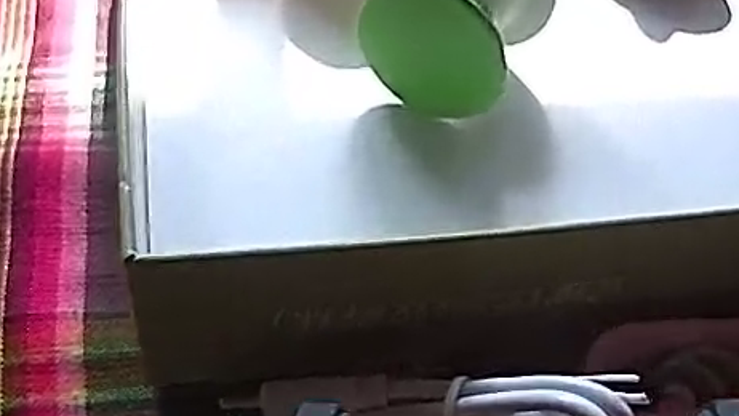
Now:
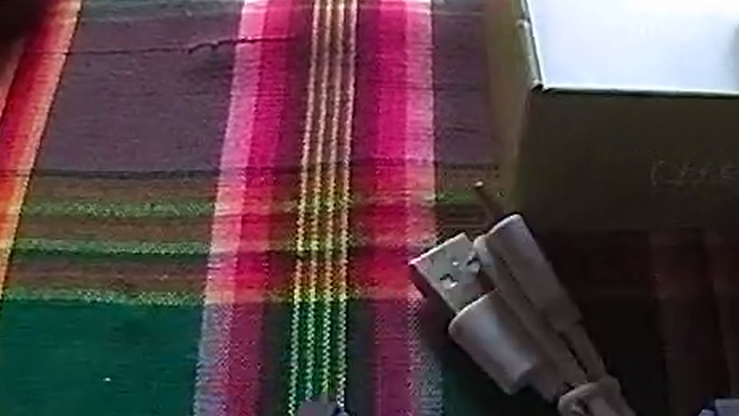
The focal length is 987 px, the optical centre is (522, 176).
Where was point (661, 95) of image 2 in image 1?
[257, 253]
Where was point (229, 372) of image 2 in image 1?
out of view
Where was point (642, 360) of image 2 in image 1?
out of view
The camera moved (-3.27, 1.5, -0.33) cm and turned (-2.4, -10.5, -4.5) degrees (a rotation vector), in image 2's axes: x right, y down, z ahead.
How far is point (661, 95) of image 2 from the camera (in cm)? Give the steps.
Same point in image 1: (257, 253)
Lens distortion: small
With the camera's turn undone = (257, 253) rotated by (2.4, 10.5, 4.5) degrees = (441, 196)
Shift in x = 441 - 661 = -220 px
Pixels from centre = 441 - 522 = -81 px
Depth = (focal length * move right - pixels from centre * move ahead) / shift = (987 * (-3.27) - (-81) * (-0.33)) / (-220) = (-3227.49 - 26.73) / (-220) = -3254.22 / (-220) = 14.8 cm
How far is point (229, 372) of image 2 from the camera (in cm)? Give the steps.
Same point in image 1: out of view, so can't triangulate
Depth by eye ≈ 15.1 cm
